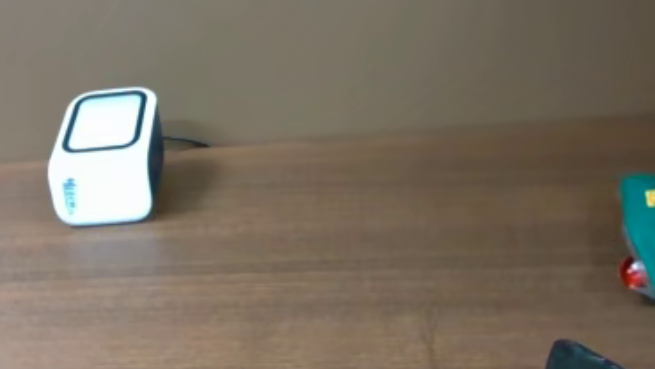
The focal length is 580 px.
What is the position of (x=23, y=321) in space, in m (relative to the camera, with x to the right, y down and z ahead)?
(-0.214, 0.097, 0.388)

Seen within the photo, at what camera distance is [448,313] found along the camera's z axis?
0.381 m

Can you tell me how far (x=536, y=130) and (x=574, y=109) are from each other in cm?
5.2

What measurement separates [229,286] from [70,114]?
0.246m

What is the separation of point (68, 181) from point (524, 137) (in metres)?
0.438

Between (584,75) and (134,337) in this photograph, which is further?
(584,75)

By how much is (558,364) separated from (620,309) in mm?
319

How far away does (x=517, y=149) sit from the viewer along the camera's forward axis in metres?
0.571

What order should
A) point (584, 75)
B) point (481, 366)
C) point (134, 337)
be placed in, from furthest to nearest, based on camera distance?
point (584, 75) > point (134, 337) > point (481, 366)

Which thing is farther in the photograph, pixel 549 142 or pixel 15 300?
pixel 549 142

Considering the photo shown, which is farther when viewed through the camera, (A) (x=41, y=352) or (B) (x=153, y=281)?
(B) (x=153, y=281)

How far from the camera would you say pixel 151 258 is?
17.60 inches

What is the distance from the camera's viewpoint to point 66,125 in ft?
1.672

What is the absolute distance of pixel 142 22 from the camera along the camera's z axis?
1.831 feet

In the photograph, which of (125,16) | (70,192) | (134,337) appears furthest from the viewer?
(125,16)

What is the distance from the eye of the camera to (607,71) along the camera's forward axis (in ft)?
1.998

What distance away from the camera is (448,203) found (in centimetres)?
49.7

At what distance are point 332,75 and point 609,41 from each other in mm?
275

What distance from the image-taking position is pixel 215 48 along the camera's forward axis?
57.5cm

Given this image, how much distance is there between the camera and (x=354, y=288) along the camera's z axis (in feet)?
1.330

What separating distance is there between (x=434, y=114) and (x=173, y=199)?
0.936 ft

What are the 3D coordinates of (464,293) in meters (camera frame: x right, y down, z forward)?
(0.088, 0.072, 0.396)

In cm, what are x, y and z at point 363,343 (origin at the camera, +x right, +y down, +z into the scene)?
(2.0, 9.6, 36.0)
